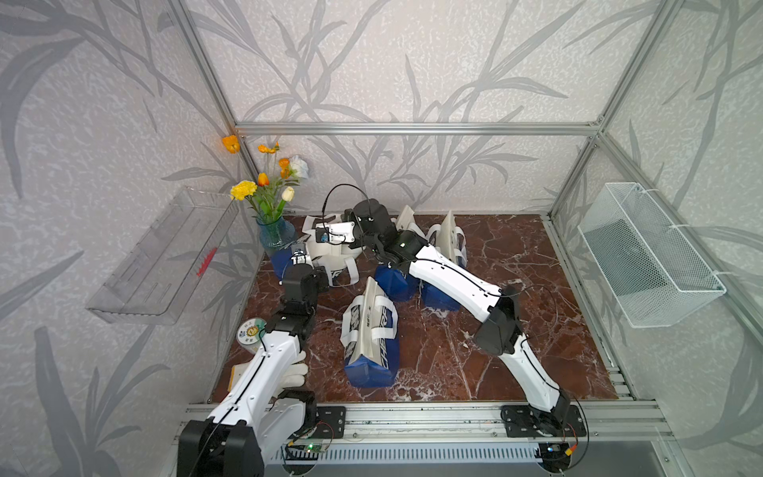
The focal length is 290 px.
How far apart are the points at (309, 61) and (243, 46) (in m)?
0.173
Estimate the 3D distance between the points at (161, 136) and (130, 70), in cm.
13.7
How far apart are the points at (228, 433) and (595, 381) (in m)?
0.893
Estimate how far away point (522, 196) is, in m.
1.216
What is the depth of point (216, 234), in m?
0.696
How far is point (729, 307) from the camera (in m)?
0.580
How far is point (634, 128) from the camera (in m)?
0.850
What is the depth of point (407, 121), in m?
0.970
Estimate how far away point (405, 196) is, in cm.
121.4
